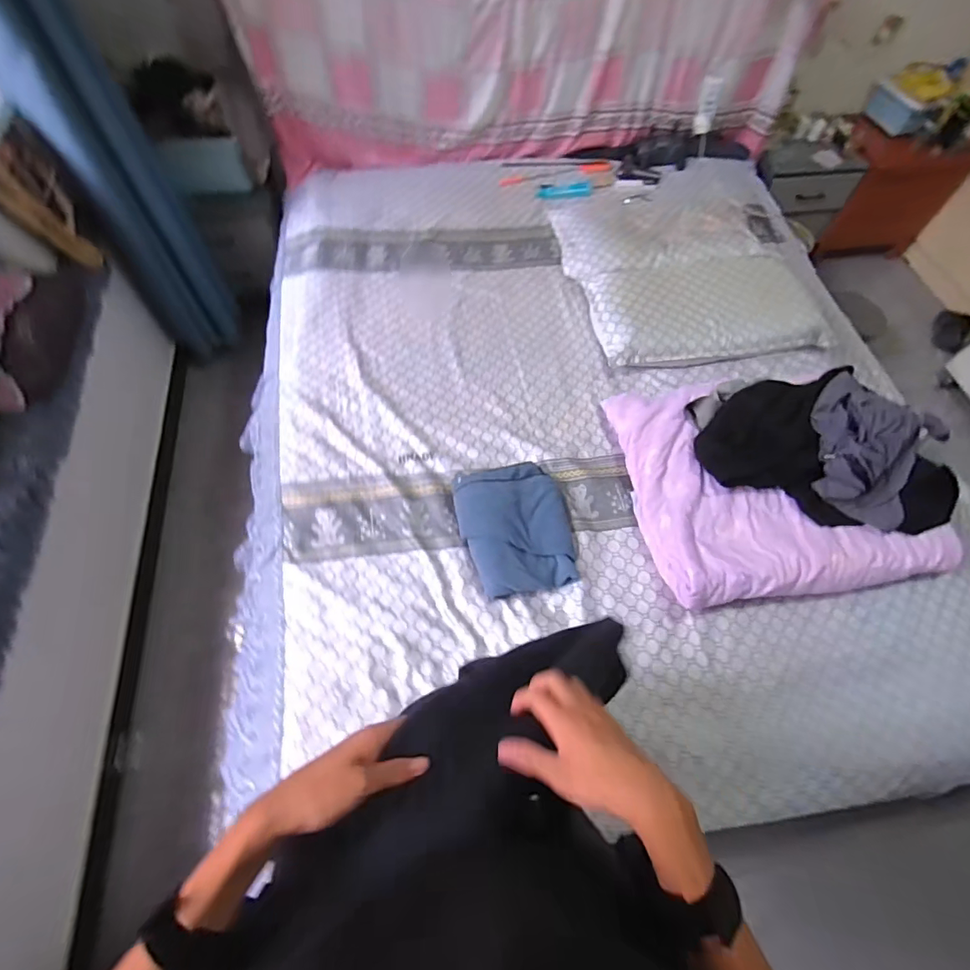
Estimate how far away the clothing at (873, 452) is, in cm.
114.9
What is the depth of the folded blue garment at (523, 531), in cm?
111.7
